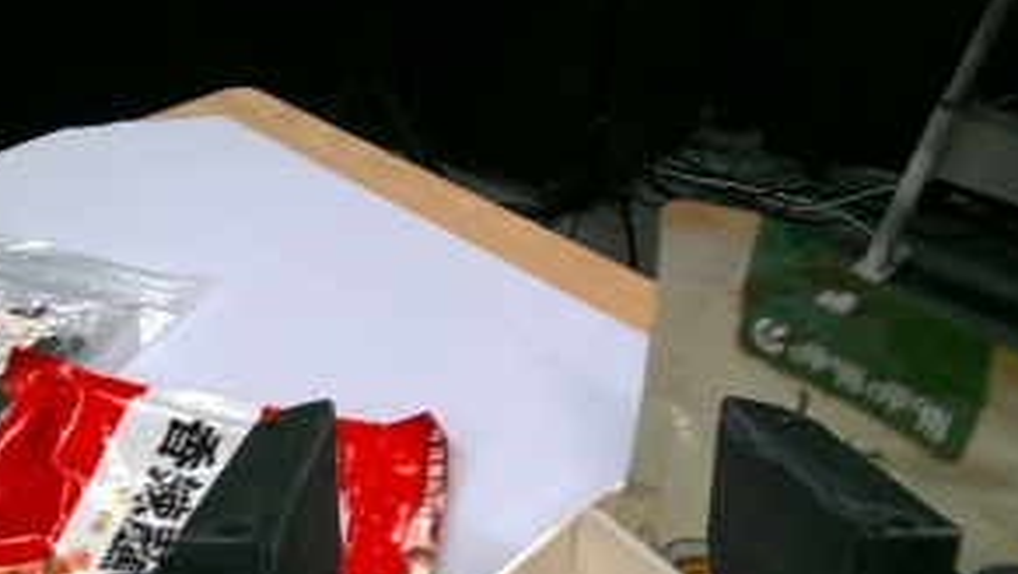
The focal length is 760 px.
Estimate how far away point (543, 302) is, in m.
0.467
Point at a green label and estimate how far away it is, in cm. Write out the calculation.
Position in the image: (844, 334)
Endpoints: (745, 275), (981, 404)
Size in the image = sqrt((981 - 745)^2 + (404 - 275)^2) = 269 px
Physical size: about 7.0 cm
Distance from the camera = focal length * physical size / size in the image = 760 * 7.0 / 269 = 19.8 cm
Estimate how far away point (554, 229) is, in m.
1.757
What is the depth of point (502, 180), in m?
1.855
